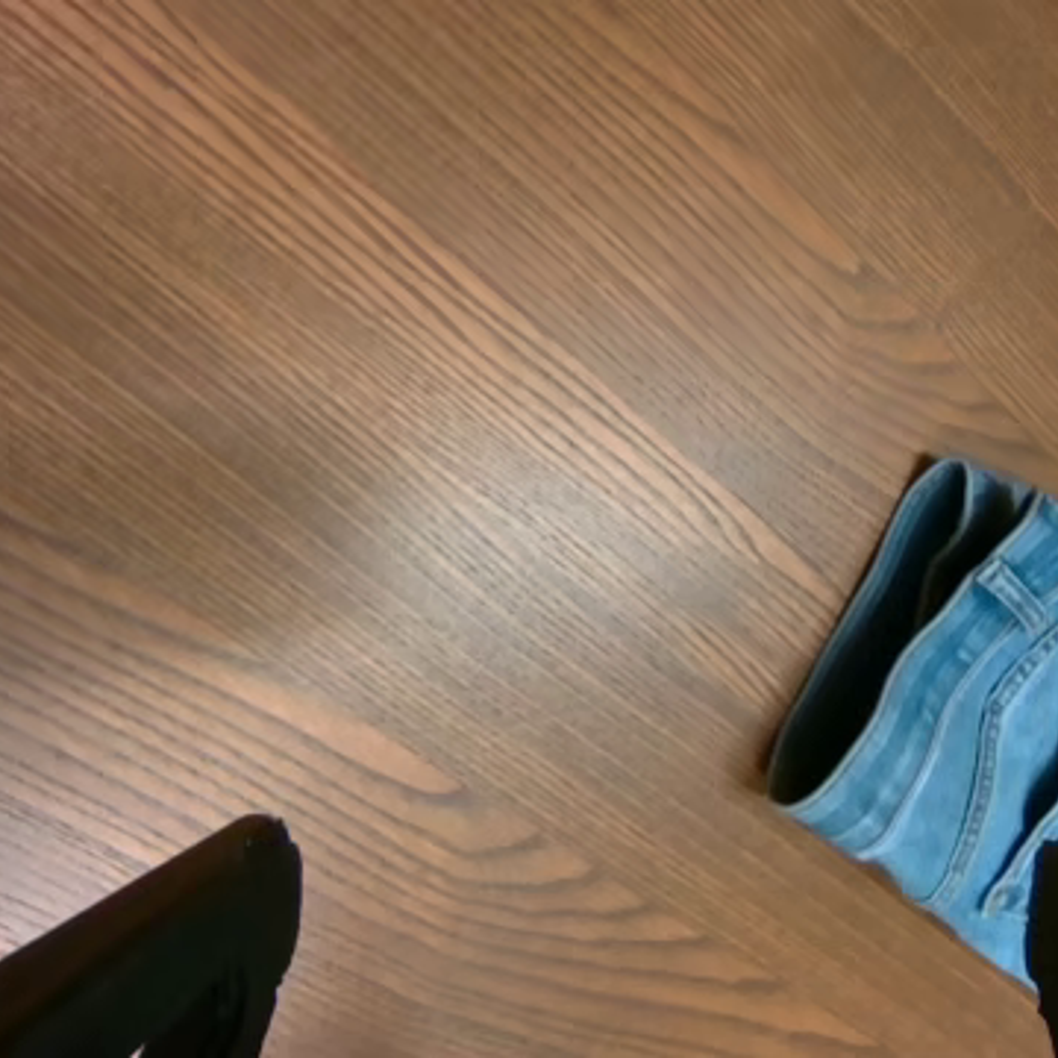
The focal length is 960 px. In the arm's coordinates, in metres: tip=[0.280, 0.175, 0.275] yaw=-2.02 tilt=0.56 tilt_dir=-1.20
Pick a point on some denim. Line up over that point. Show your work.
Denim: at (1035, 706)
Spot straight below the gripper: (370, 579)
Offset right in the picture ≈ 0.316 m
Offset up in the picture ≈ -0.074 m
Picture right, in the arm's axes = (cos(yaw), sin(yaw)) = (cos(-2.02), sin(-2.02)) = (-0.434, -0.901)
Picture up, in the arm's axes = (-sin(yaw), cos(yaw)) = (0.901, -0.434)
Move = offset right × picture right + offset up × picture up = 0.316 × (-0.434, -0.901) + (-0.074) × (0.901, -0.434) = (-0.204, -0.253) m
Target = tip + move = (0.280, 0.175) + (-0.204, -0.253) = (0.076, -0.078) m
Length of the move = √((-0.204)² + (-0.253)²) = 0.325 m
Lined up already (within 0.02 m)? 0.325 ≥ 0.02, so no
